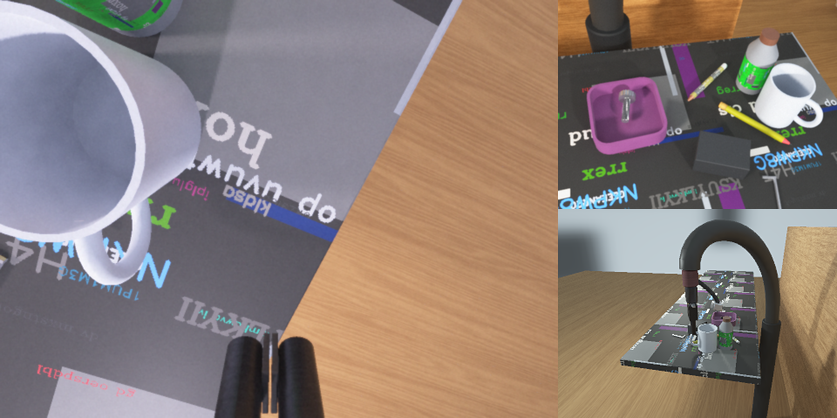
<question>How far are point (519, 332) and the mug at (85, 136) from each other, in inches?</question>
<answer>~56.7 inches</answer>
<question>Work out which of the mug at (85, 136) and point (537, 252) is closer to the camera.</question>
<answer>The mug at (85, 136) sits closer.</answer>
<question>Quick one: depth of point (158, 69), in inches?</question>
<answer>It's about 5.6 inches away.</answer>
<question>From where this photo was taken, how far away is point (405, 321), in inches?</question>
<answer>Estimated at 42.5 inches.</answer>
<question>How far does the camera sit from point (519, 332), in inches?</question>
<answer>It's 43.7 inches away.</answer>
<question>Is point (367, 409) nearer to the point the photo was taken from than point (491, 234)? True or false?</question>
<answer>False</answer>
